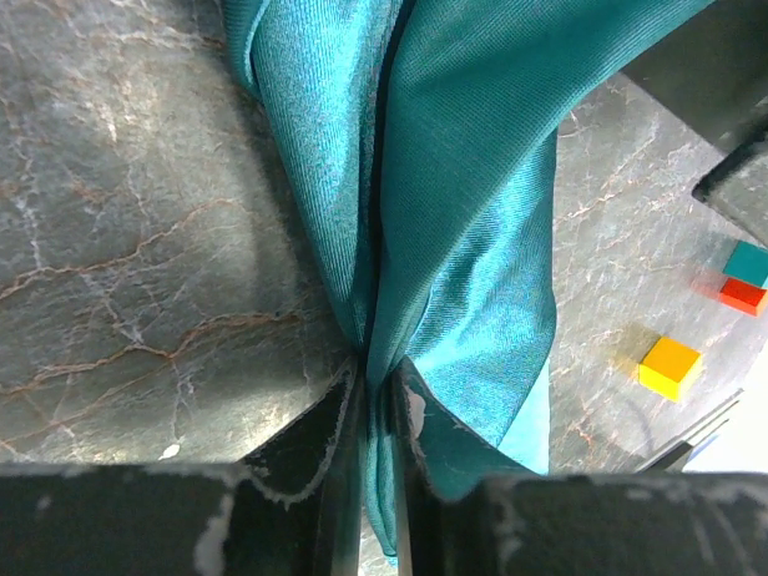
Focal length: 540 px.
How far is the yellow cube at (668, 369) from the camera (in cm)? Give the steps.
Real size ≈ 3.3 cm
Edge pixels: (657, 391), (682, 344)
Size in pixels = sqrt((682 - 657)^2 + (391 - 344)^2) = 53 px
Distance from the camera = focal length * real size / size in pixels = 540 * 3.3 / 53 = 33.6 cm
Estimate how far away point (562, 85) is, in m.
0.11
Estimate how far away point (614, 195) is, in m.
0.21
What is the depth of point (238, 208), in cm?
10.7
